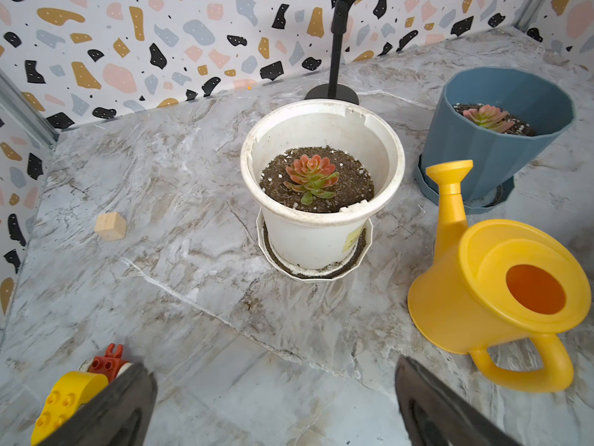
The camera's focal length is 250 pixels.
measured depth of the blue pot located at x=481, y=155: 32.0 cm
foreground pick, pixel x=237, y=190 vs the succulent located at x=312, y=175: the succulent located at x=312, y=175
more distant of the white pot located at x=312, y=239 / pixel x=397, y=110: pixel x=397, y=110
larger camera distance the table located at x=173, y=290 or pixel x=9, y=112: pixel x=9, y=112
